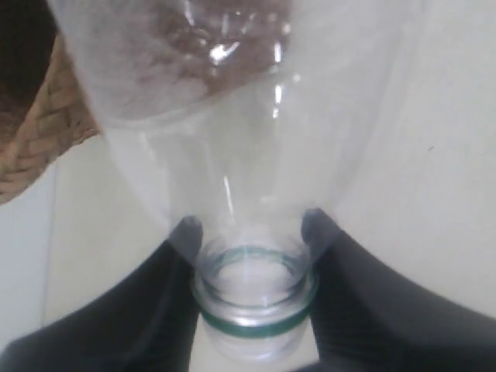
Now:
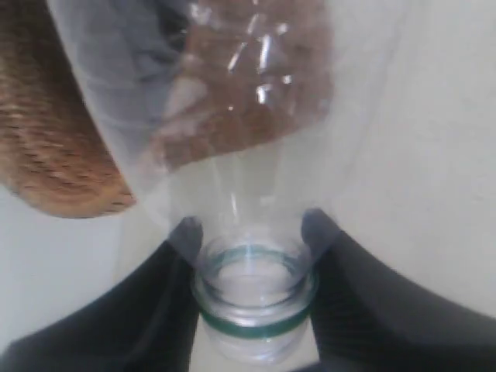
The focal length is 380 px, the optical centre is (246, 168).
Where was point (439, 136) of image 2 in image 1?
[384, 84]
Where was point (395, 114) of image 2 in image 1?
[338, 61]
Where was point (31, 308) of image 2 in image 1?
out of view
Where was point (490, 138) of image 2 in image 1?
[436, 83]
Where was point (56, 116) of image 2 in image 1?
out of view
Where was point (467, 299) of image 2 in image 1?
[413, 251]
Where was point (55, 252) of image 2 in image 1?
out of view
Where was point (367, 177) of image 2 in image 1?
[311, 132]
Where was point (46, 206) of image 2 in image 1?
out of view
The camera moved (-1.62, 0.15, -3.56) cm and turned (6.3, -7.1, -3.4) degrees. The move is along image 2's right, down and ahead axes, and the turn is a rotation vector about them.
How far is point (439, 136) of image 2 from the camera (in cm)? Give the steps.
Match in image 1: (384, 84)
Lens distortion: small
Without the rotation = (384, 84) rotated by (-6.3, 7.1, 3.4) degrees = (441, 134)
Shift in x = 441 - 439 = 2 px, too small to triangulate
Depth by eye ≈ 33.7 cm
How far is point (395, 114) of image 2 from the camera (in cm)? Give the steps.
Match in image 1: (338, 61)
Lens distortion: small
Without the rotation = (338, 61) rotated by (-6.3, 7.1, 3.4) degrees = (392, 109)
Shift in y = 109 - 114 = -5 px, too small to triangulate
Depth by eye ≈ 35.3 cm
